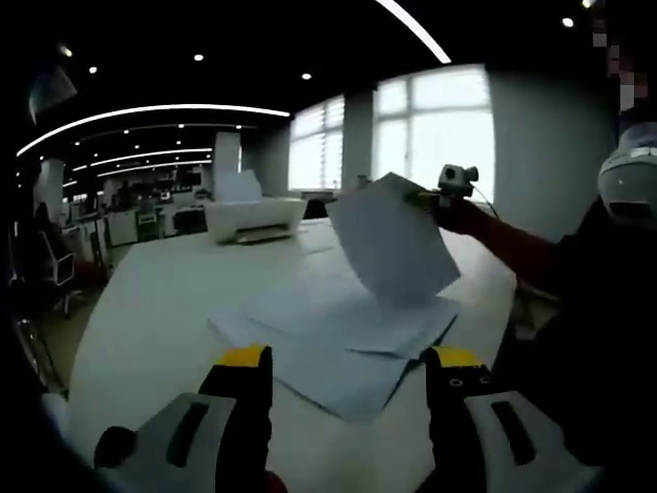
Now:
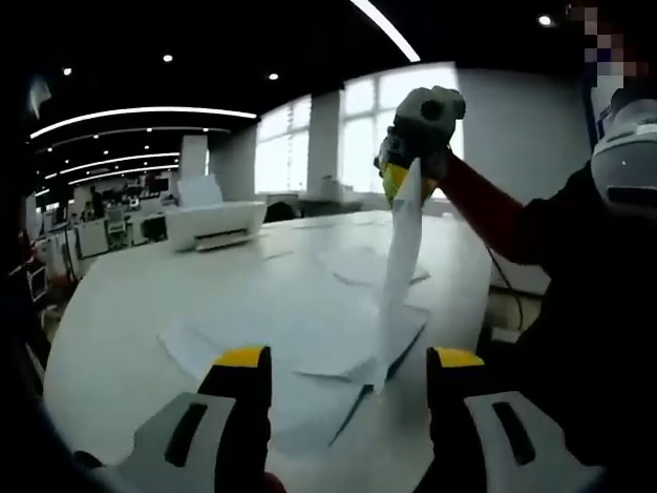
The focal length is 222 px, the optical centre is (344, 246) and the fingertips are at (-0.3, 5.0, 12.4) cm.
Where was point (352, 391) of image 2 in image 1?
[398, 366]
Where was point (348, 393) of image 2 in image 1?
[395, 367]
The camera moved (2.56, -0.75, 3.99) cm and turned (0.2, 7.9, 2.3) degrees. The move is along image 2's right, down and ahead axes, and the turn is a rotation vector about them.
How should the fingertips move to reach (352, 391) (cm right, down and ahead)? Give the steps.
In image 1: (398, 366)
Lens distortion: too large to triangulate
Depth ~ 18.9 cm
Right of the camera ~ 0.8 cm
Down from the camera ~ 14.7 cm
From the fingertips = (right, down, depth) - fingertips = (0.8, 14.7, 18.9) - (-0.3, 5.0, 12.4) = (1.1, 9.7, 6.5) cm
Between the fingers? no
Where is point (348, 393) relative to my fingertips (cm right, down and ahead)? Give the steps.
In image 1: (395, 367)
Lens distortion: too large to triangulate
Depth ~ 18.6 cm
Right of the camera ~ 0.4 cm
Down from the camera ~ 14.7 cm
From the fingertips = (right, down, depth) - fingertips = (0.4, 14.7, 18.6) - (-0.3, 5.0, 12.4) = (0.7, 9.7, 6.2) cm
Between the fingers? no
